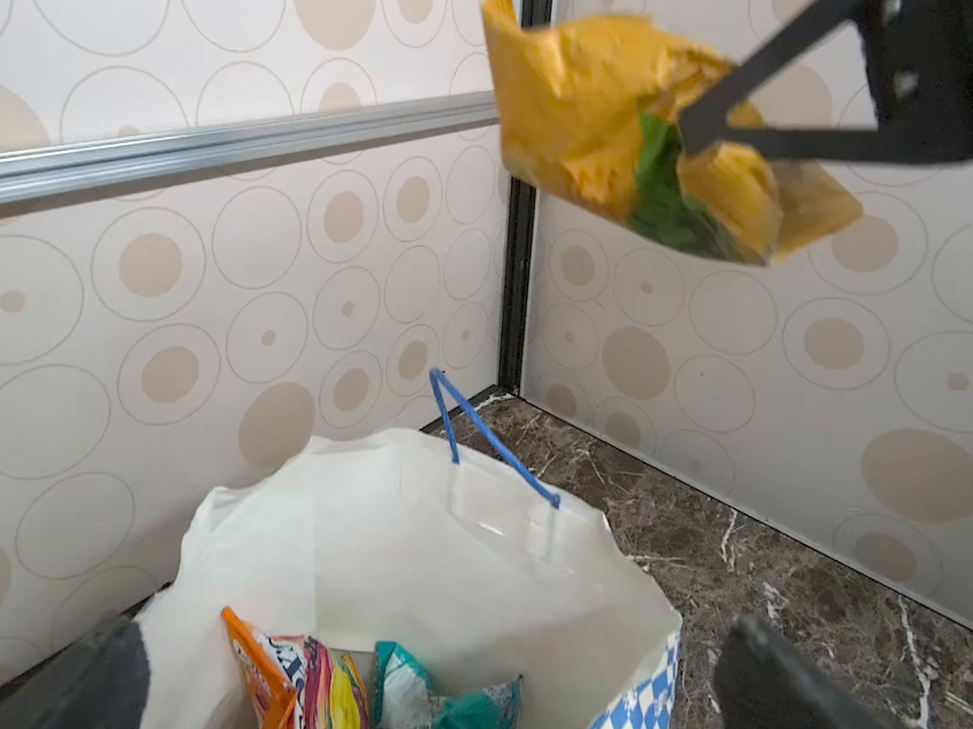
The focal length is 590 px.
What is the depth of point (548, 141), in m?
0.239
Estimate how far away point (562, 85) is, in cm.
22.5
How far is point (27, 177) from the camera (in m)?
0.434
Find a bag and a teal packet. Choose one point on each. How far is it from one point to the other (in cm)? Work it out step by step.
Bag: pixel (407, 541), depth ≈ 44.2 cm
Teal packet: pixel (431, 726), depth ≈ 40.3 cm
Difference in the image plane ≈ 10.7 cm
Depth difference = 44.2 − 40.3 = 3.9 cm
Straight-line distance = √(difference in the image plane² + depth difference²) = √(10.7² + 3.9²) = 11.4 cm
